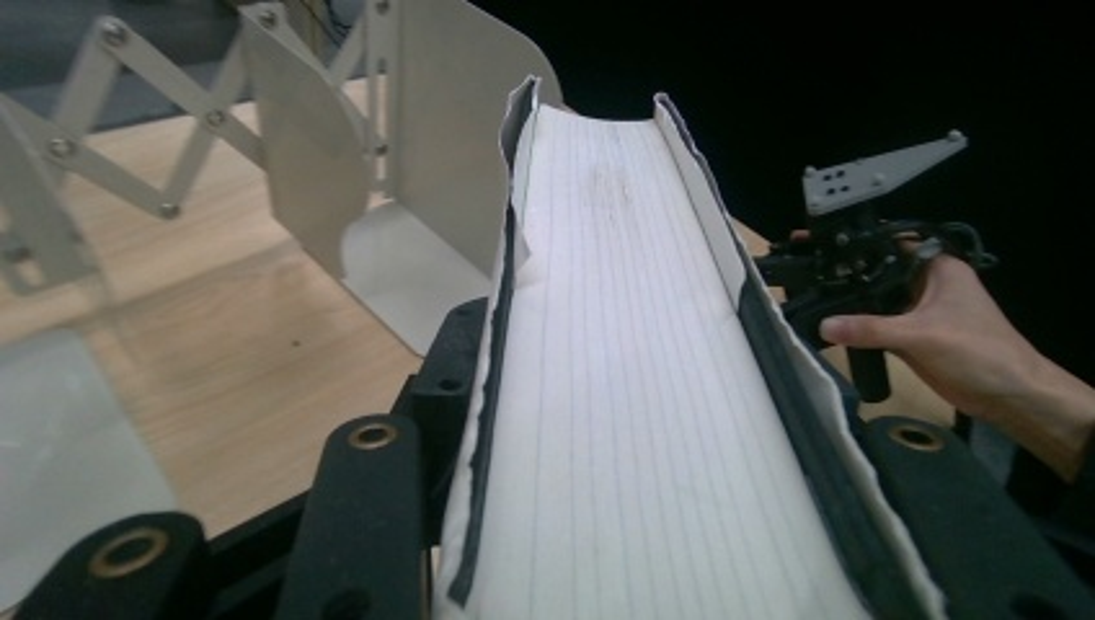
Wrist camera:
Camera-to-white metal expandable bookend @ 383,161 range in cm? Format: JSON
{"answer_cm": 40.9}
